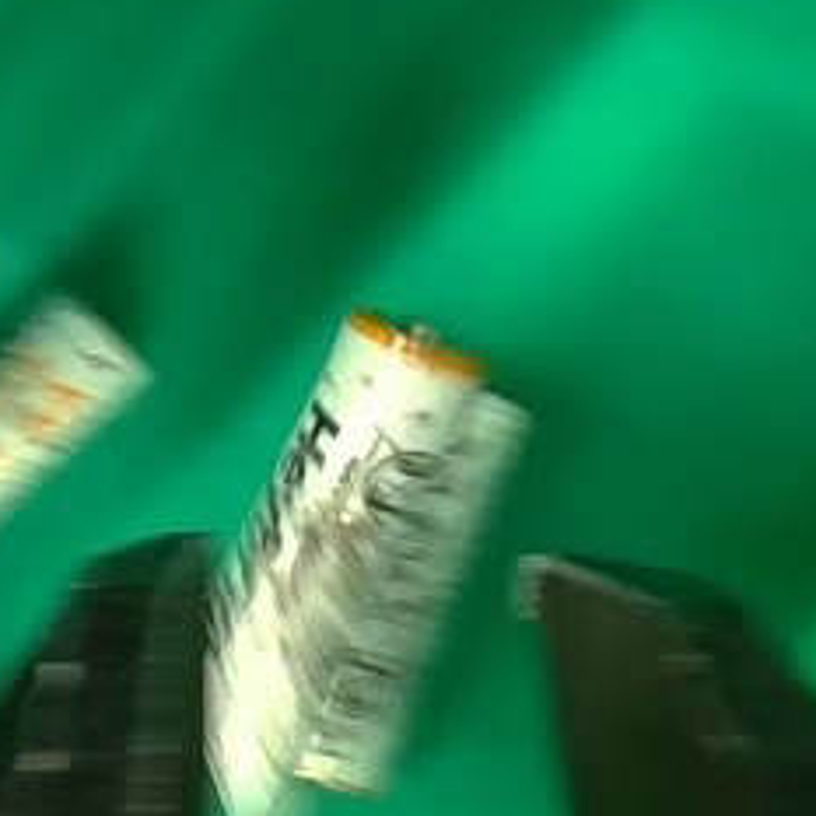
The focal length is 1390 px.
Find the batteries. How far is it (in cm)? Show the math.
Location: (358, 551)
Opposite edges: (235, 545), (443, 628)
Apparent span = √((443 − 235)² + (628 − 545)²) = 224 px
Physical span ≈ 2.6 cm
Depth = focal length × physical span ÷ apparent span = 1390 × 2.6 ÷ 224 = 16.1 cm
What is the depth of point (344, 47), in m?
0.15
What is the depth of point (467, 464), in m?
0.15
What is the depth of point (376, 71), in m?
0.16
